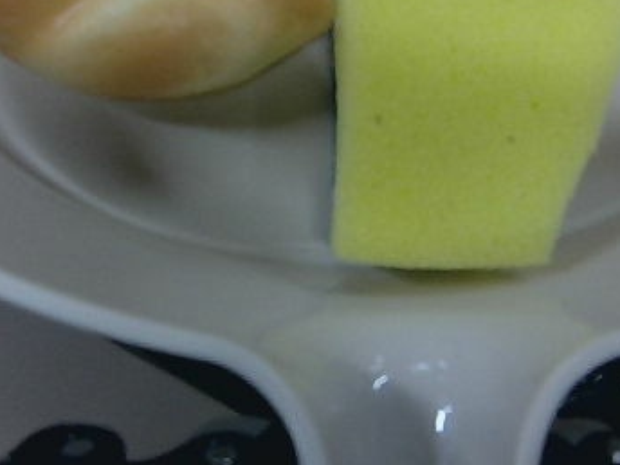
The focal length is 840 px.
Input: What's the additional depth of the spot at (246, 262) compared with the spot at (273, 431)?
Output: 1.9 inches
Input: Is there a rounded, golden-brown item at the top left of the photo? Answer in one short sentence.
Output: Yes, a rounded golden-brown item is at the top left.
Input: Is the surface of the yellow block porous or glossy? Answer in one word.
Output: Porous
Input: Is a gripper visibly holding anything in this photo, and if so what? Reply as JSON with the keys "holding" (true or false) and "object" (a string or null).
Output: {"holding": false, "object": null}
Input: the yellow sponge wedge at pixel (476, 91) further than 3 inches from cam
Return a boolean.
Output: true
Input: Please compare the spot at (96, 206) and the spot at pixel (8, 238) and say which is nearer to the camera.
Output: the spot at pixel (8, 238)
